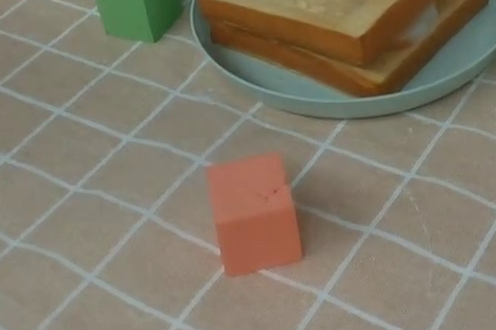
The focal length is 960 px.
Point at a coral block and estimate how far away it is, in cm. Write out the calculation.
Pixel: (250, 188)
Edges: (241, 160), (265, 267)
Size in the image = √((265 − 241)² + (267 − 160)²) = 110 px
Physical size ≈ 4.8 cm
Distance from the camera = focal length × physical size ÷ size in the image = 960 × 4.8 ÷ 110 = 41.9 cm
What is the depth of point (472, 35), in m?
0.534
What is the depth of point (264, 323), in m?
0.400
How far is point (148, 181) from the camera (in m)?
0.471
